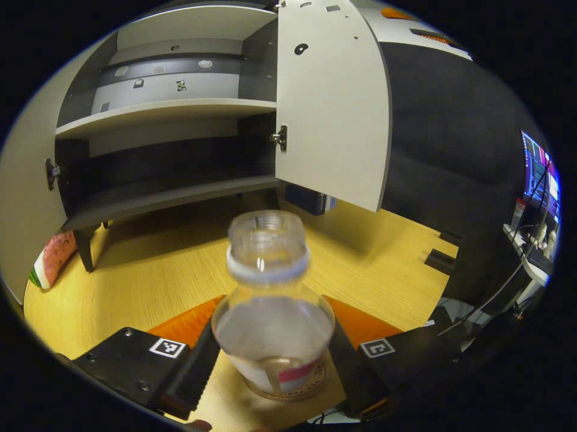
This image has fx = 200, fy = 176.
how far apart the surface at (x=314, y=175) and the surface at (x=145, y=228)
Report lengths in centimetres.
Around 42.7 cm.
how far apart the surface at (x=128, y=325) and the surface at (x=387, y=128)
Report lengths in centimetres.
Around 46.8 cm.
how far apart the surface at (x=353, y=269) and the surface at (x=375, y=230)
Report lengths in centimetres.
Around 18.1 cm.
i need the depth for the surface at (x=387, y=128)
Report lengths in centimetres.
Around 20.1 cm.
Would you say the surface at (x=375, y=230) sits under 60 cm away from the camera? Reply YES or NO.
YES.
